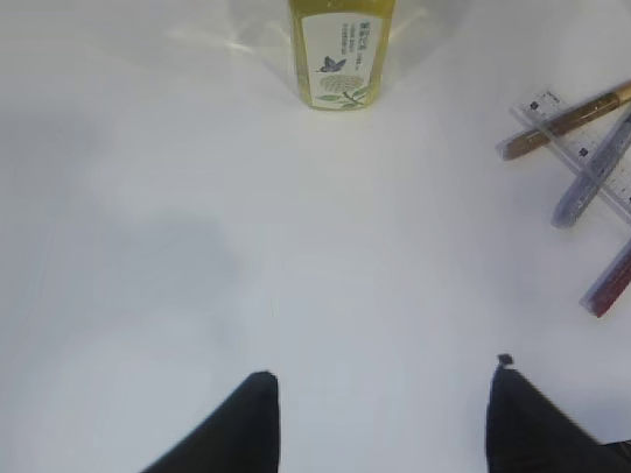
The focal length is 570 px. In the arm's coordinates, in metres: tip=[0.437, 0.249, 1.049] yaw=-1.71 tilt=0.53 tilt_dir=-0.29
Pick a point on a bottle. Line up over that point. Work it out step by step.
Bottle: at (341, 49)
Where the gripper would land: (341, 368)
Error right in the picture ≈ -0.006 m
Error up in the picture ≈ 0.188 m
Picture right, in the arm's axes = (cos(yaw), sin(yaw)) = (cos(-1.71), sin(-1.71)) = (-0.139, -0.990)
Picture up, in the arm's axes = (-sin(yaw), cos(yaw)) = (0.990, -0.139)
Move = error right × picture right + error up × picture up = -0.006 × (-0.139, -0.990) + 0.188 × (0.990, -0.139) = (0.187, -0.020) m
Target = tip + move = (0.437, 0.249) + (0.187, -0.020) = (0.624, 0.229) m
Distance to move = √(0.187² + (-0.020)²) = 0.188 m
Lined up before moving (within 0.02 m)? 0.188 ≥ 0.02, so no
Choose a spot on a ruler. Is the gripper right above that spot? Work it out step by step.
Ruler: at (609, 174)
Where the gripper would land: (341, 368)
Error right in the picture ≈ 0.200 m
Error up in the picture ≈ 0.147 m
Picture right, in the arm's axes = (cos(yaw), sin(yaw)) = (cos(-1.71), sin(-1.71)) = (-0.139, -0.990)
Picture up, in the arm's axes = (-sin(yaw), cos(yaw)) = (0.990, -0.139)
Move = error right × picture right + error up × picture up = 0.200 × (-0.139, -0.990) + 0.147 × (0.990, -0.139) = (0.118, -0.218) m
Target = tip + move = (0.437, 0.249) + (0.118, -0.218) = (0.555, 0.031) m
Distance to move = √(0.118² + (-0.218)²) = 0.248 m
Lined up (within 0.02 m)? 0.248 ≥ 0.02, so no
